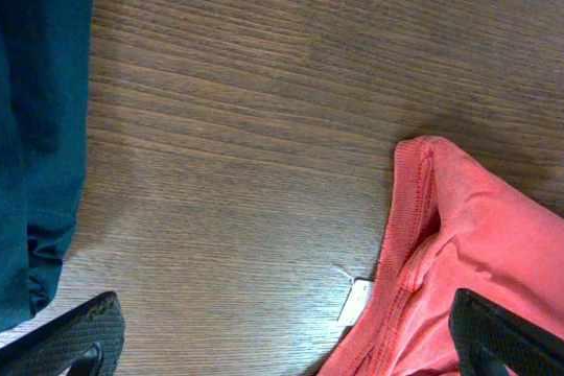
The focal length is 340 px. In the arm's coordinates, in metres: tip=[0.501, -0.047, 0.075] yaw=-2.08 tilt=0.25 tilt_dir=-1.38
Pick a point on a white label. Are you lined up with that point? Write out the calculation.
White label: at (361, 288)
Where the gripper would land: (258, 209)
Offset right in the image ~ 0.061 m
Offset up in the image ~ -0.055 m
Image right, in the arm's axes = (cos(yaw), sin(yaw)) = (cos(-2.08), sin(-2.08)) = (-0.487, -0.873)
Image up, in the arm's axes = (-sin(yaw), cos(yaw)) = (0.873, -0.487)
Move = offset right * image right + offset up * image up = 0.061 * (-0.487, -0.873) + (-0.055) * (0.873, -0.487) = (-0.078, -0.026) m
Goal = tip + move = (0.501, -0.047) + (-0.078, -0.026) = (0.423, -0.073) m
Length of the move = sqrt((-0.078)**2 + (-0.026)**2) = 0.082 m
Lined up (within 0.02 m)? 0.082 >= 0.02, so no
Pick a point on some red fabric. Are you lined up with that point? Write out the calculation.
Red fabric: at (474, 239)
Where the gripper would land: (258, 209)
Offset right in the image ~ 0.122 m
Offset up in the image ~ -0.024 m
Image right, in the arm's axes = (cos(yaw), sin(yaw)) = (cos(-2.08), sin(-2.08)) = (-0.487, -0.873)
Image up, in the arm's axes = (-sin(yaw), cos(yaw)) = (0.873, -0.487)
Move = offset right * image right + offset up * image up = 0.122 * (-0.487, -0.873) + (-0.024) * (0.873, -0.487) = (-0.080, -0.095) m
Goal = tip + move = (0.501, -0.047) + (-0.080, -0.095) = (0.421, -0.142) m
Length of the move = sqrt((-0.080)**2 + (-0.095)**2) = 0.124 m
Lined up (within 0.02 m)? 0.124 >= 0.02, so no
